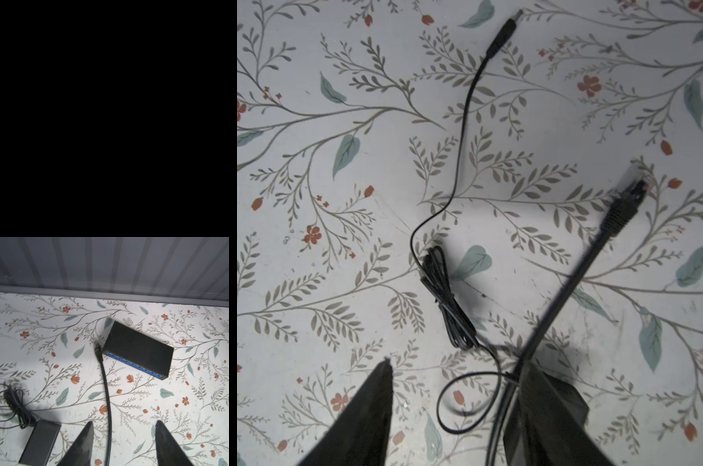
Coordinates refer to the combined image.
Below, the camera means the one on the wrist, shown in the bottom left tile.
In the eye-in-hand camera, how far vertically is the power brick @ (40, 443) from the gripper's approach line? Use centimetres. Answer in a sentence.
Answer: In the gripper frame, the vertical correction needed to align with the power brick @ (40, 443) is 10.4 cm down.
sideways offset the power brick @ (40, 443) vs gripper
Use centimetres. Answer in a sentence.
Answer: Relative to the jaws, the side-to-side position of the power brick @ (40, 443) is 11.8 cm to the left.
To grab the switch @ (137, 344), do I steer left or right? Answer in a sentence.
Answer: For alignment with the switch @ (137, 344), the direction of travel is right.
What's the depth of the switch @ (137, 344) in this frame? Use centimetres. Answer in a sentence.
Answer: Seen from the camera, the switch @ (137, 344) lies at a depth of 26.8 cm.
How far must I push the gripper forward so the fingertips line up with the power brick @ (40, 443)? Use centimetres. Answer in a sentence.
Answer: Along the tool axis, the power brick @ (40, 443) sits beyond the tool tip by 5.4 cm.
